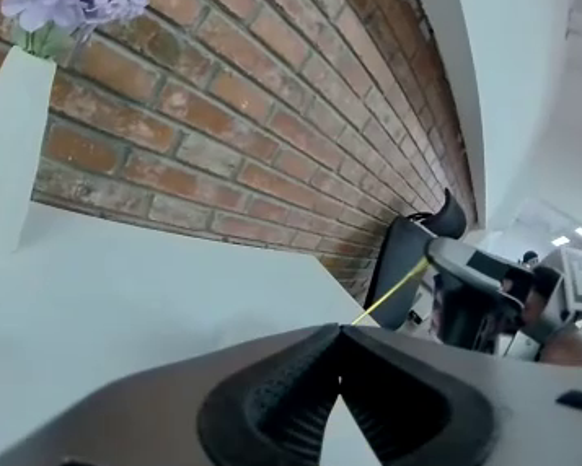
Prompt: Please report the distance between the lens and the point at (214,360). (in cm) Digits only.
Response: 8.3

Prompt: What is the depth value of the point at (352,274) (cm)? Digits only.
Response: 105.5

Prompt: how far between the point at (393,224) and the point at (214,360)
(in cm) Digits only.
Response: 79.4

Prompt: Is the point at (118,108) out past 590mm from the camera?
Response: No

